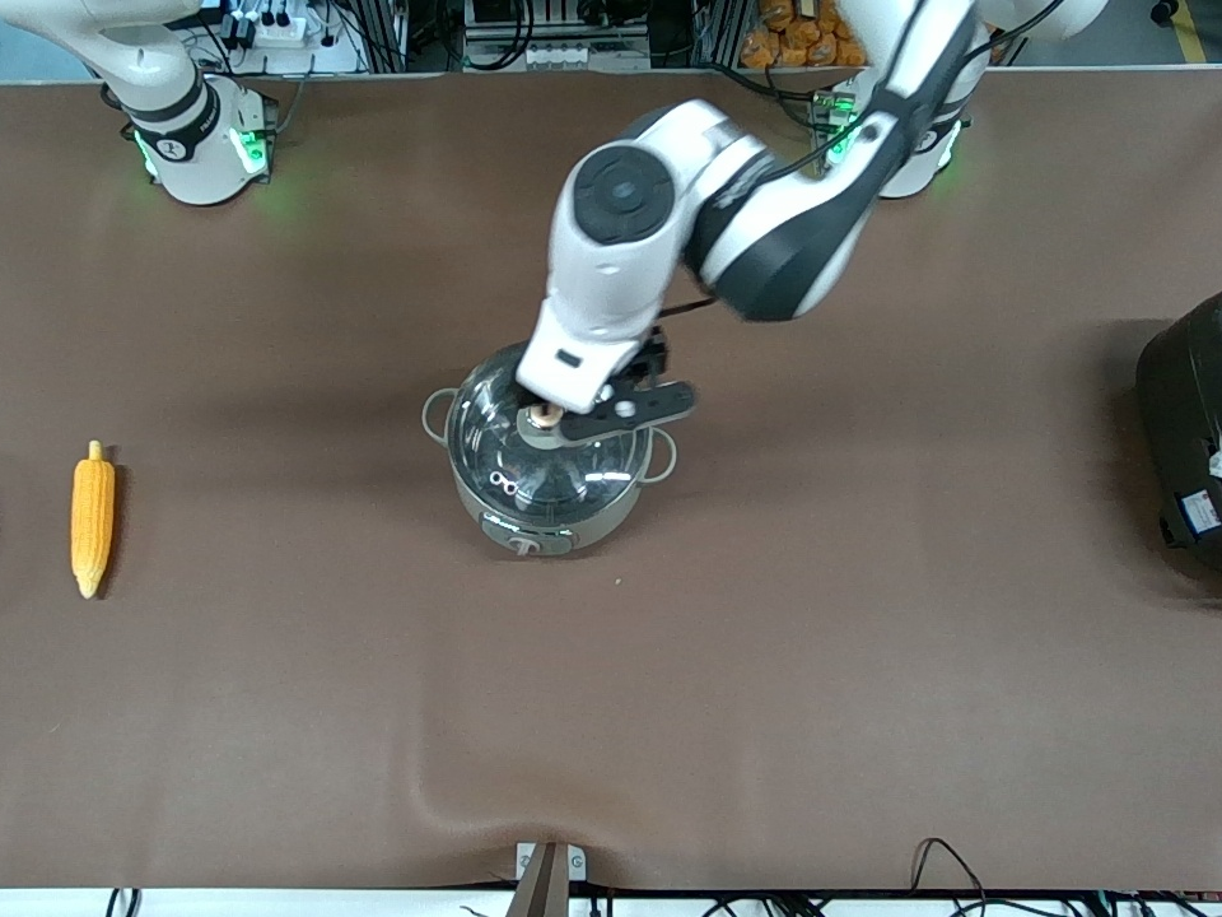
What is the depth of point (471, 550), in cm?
108.8
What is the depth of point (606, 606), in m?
1.057
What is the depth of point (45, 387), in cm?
117.7
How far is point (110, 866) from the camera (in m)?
0.964
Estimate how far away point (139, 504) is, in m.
1.118
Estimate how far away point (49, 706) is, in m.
1.029
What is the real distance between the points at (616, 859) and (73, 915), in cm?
62.4
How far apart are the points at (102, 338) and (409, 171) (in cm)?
51.2
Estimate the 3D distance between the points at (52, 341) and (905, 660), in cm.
123.1
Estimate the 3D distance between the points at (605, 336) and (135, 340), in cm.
86.1
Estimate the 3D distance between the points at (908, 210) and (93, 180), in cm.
124.3
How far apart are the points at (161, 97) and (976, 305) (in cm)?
114.8
